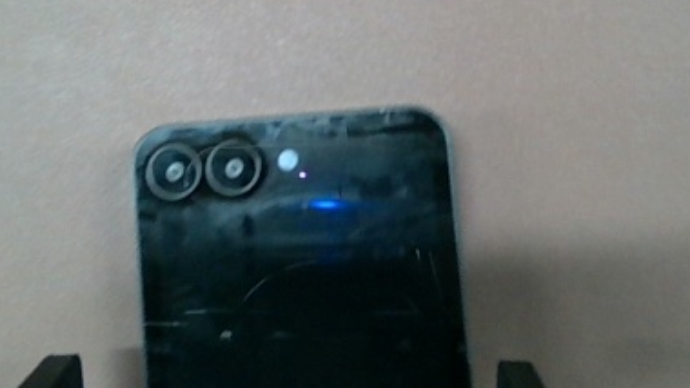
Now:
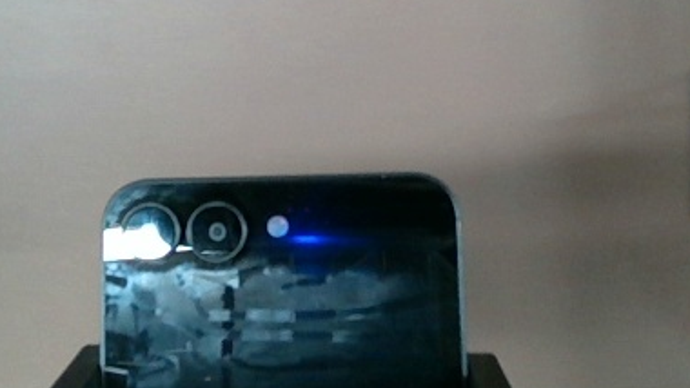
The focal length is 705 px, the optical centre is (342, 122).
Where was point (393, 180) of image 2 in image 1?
moved
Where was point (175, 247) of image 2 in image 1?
moved
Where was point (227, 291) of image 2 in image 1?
moved
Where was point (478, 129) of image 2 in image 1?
out of view
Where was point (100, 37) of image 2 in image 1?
out of view
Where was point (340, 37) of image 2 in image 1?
out of view
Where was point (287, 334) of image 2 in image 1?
moved
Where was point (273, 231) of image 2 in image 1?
moved
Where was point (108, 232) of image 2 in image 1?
moved
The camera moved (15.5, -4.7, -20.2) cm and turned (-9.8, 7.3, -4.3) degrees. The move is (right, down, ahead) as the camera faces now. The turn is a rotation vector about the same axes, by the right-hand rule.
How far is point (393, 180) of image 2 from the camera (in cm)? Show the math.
Match in image 1: it moved, so can't triangulate
Depth ~ 14.9 cm
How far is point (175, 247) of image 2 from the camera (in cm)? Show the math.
Match in image 1: it moved, so can't triangulate
Depth ~ 14.6 cm
